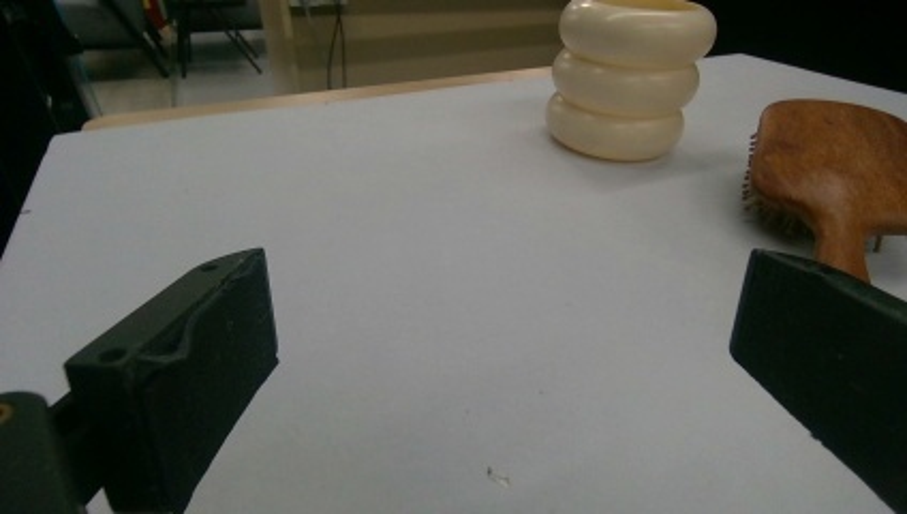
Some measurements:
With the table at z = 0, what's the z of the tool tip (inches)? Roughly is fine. 3 inches.
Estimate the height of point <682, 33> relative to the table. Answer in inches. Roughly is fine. 3 inches.
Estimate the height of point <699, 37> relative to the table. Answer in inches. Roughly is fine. 3 inches.
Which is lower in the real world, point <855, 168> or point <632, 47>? Point <855, 168>.
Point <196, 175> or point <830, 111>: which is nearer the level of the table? Point <196, 175>.
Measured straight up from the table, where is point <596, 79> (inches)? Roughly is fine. 2 inches.
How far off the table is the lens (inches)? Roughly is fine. 6 inches.
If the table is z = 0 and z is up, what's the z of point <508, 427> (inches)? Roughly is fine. 0 inches.
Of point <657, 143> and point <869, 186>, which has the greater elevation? Point <869, 186>.
